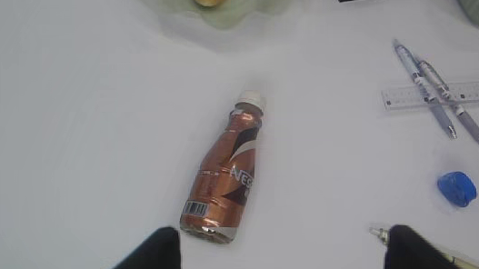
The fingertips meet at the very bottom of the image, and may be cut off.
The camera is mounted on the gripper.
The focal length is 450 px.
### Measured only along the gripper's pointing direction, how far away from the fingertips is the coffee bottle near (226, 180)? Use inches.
I'd say 11.6 in.

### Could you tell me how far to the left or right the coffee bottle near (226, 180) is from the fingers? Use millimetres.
52 mm left, approximately.

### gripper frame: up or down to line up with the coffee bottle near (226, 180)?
Shift down.

